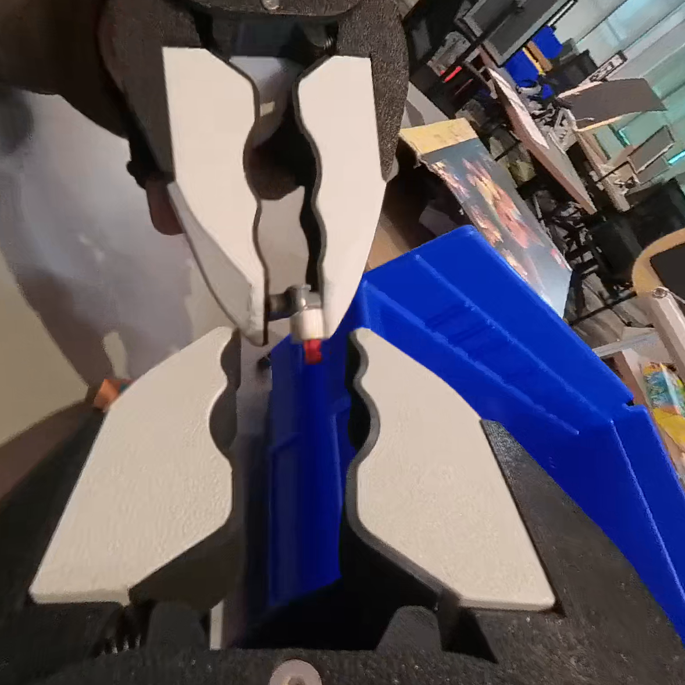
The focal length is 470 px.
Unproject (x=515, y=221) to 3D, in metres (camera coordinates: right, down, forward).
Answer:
(0.204, -0.145, 0.603)

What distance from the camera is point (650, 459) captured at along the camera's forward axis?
0.38 metres

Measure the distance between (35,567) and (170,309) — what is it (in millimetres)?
226

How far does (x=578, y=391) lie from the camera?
13.91 inches

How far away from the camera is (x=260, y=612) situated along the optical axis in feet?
0.73

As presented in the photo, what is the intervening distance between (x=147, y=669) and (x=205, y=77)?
0.15 m

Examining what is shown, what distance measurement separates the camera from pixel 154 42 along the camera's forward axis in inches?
5.48

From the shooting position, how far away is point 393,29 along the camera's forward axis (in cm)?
16.5

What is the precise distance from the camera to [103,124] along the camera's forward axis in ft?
0.74

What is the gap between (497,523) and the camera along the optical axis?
0.07 meters

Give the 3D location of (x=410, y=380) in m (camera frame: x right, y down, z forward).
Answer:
(0.014, 0.009, 0.107)

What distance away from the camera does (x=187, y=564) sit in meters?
0.06

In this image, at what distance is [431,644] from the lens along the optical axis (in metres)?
0.06

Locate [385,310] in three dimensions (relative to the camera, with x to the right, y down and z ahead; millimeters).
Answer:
(20, -16, 245)
